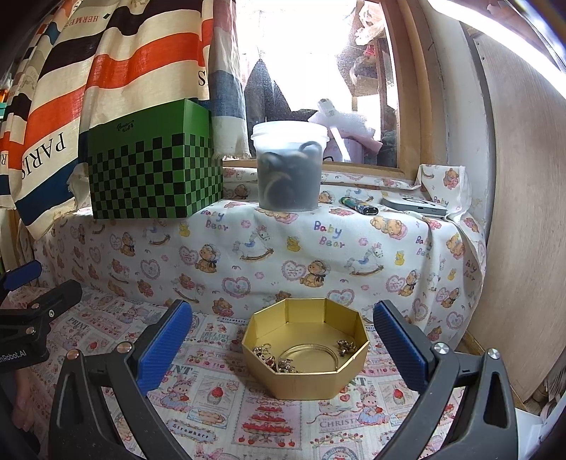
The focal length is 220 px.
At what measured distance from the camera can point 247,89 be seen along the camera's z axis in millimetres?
551

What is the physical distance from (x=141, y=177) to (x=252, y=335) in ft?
0.72

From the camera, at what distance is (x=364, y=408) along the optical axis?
0.445 feet

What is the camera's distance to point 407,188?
0.32 m

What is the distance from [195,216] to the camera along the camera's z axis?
0.790ft

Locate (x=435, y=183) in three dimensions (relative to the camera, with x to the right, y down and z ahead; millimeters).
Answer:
(249, -91, 283)

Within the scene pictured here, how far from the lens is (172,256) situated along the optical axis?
0.846ft

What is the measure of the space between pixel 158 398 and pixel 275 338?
152mm

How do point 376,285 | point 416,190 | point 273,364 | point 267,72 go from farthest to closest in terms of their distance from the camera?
1. point 267,72
2. point 416,190
3. point 376,285
4. point 273,364

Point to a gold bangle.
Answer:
[310,356]

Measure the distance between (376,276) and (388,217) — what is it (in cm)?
7.3

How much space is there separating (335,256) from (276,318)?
10.4 centimetres

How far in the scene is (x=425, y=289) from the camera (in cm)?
23.4

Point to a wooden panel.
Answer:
(524, 230)

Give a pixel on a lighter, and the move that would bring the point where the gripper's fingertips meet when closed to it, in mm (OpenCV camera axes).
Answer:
(359,206), offset (94, -77, 128)

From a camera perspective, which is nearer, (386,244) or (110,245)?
(386,244)

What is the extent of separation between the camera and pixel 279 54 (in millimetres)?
558

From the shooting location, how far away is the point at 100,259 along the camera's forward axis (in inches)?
10.52

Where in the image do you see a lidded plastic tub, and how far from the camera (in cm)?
(288, 166), 23.4 cm

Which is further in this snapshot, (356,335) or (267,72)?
(267,72)

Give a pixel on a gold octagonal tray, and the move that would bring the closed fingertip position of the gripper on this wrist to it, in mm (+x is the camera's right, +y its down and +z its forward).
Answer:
(306,379), offset (17, 75, 16)

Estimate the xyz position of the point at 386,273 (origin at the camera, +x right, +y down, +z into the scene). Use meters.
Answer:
(0.124, 0.042, 0.240)
